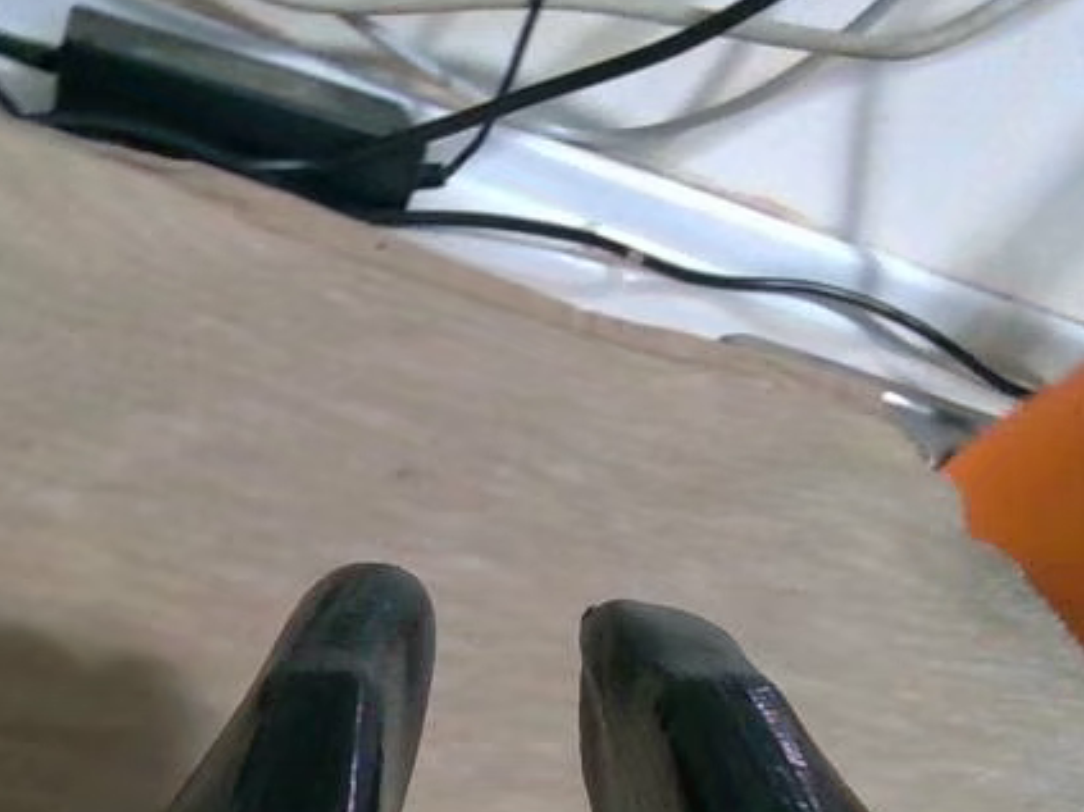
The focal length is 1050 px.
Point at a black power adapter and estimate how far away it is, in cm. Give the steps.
Position in the image: (270, 121)
Edges: (54, 60), (432, 173)
Size in the image = sqrt((432 - 54)^2 + (173 - 60)^2) = 395 px
Real size ≈ 14.1 cm
Depth = focal length * real size / size in the image = 1050 * 14.1 / 395 = 37.5 cm
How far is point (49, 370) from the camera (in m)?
0.238
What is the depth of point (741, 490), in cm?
30.5
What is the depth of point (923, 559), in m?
0.305
